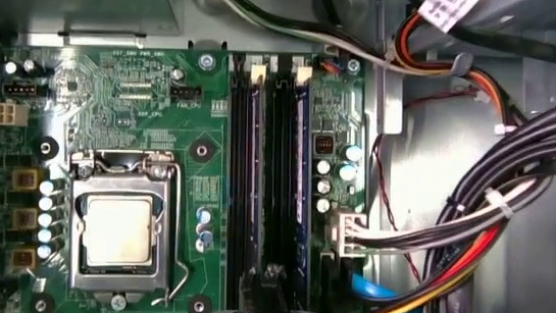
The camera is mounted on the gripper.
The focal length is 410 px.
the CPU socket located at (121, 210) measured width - 5 cm
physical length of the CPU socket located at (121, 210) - 7 cm
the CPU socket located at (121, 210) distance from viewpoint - 19 cm
